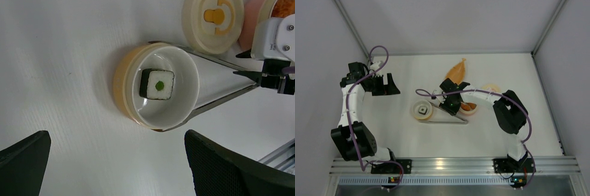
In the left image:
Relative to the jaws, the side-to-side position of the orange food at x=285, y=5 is 28.2 centimeters right.
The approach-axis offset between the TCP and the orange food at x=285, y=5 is 29.8 centimeters.
